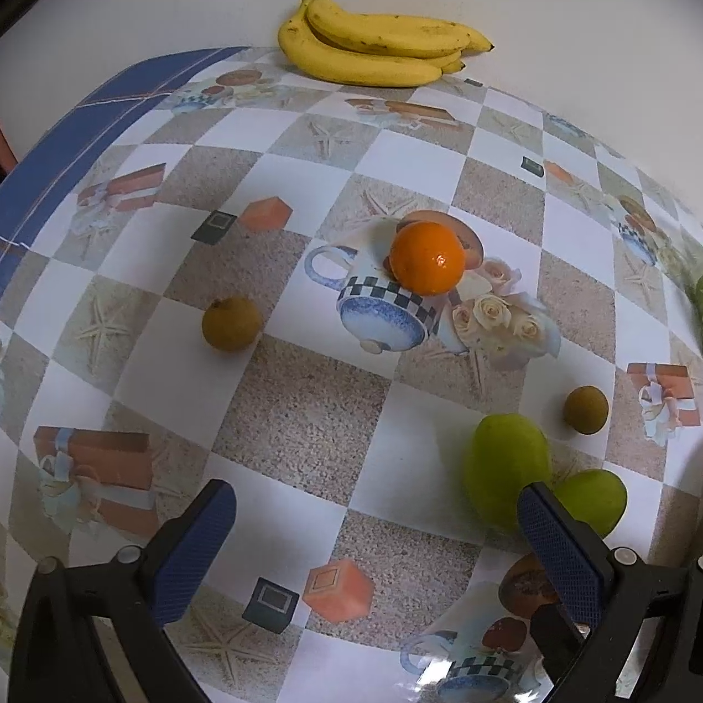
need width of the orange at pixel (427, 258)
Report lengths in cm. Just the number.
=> 3.6
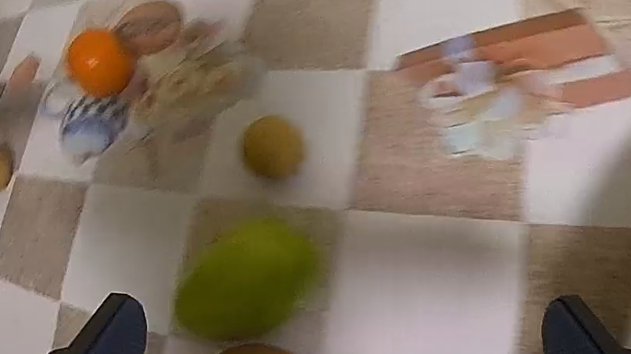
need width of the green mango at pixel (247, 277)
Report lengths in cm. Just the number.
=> 3.7
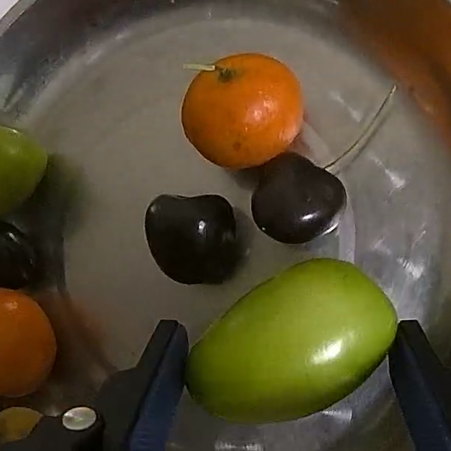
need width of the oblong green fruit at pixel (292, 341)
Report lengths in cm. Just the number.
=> 3.4
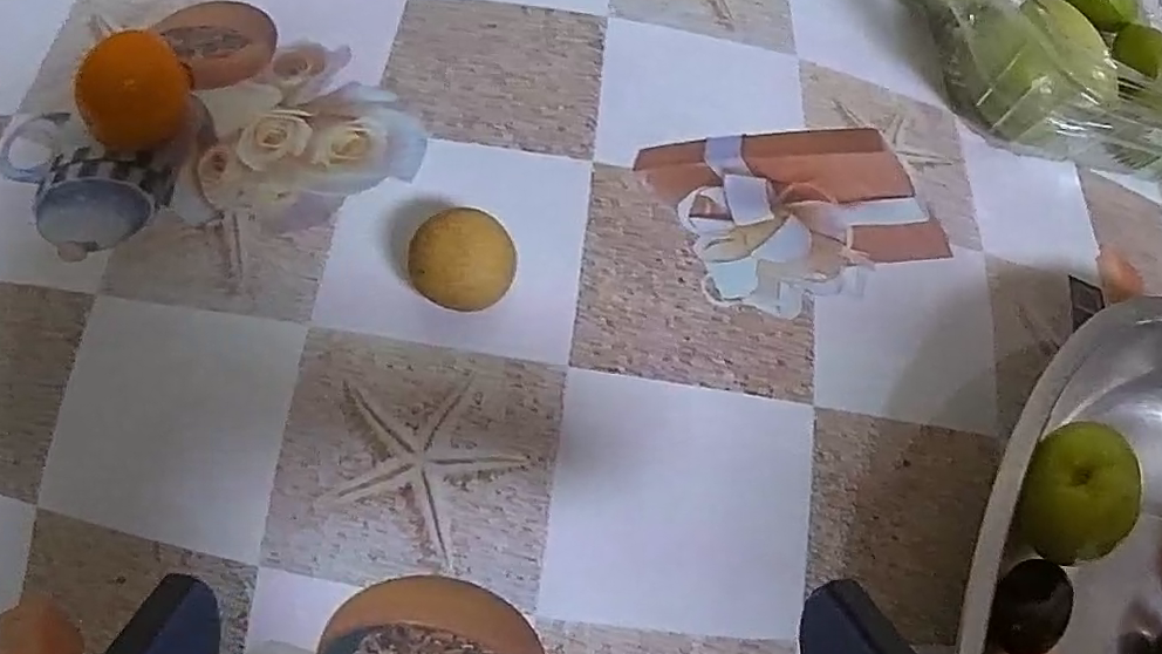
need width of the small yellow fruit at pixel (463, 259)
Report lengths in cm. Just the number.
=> 2.8
